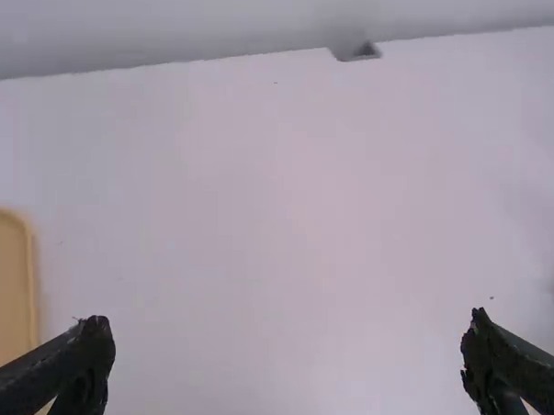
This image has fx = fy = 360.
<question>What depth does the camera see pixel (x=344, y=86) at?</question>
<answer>About 410 mm.</answer>
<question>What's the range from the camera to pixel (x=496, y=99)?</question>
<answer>About 436 mm.</answer>
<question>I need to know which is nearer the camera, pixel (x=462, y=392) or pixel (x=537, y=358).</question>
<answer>Pixel (x=537, y=358).</answer>
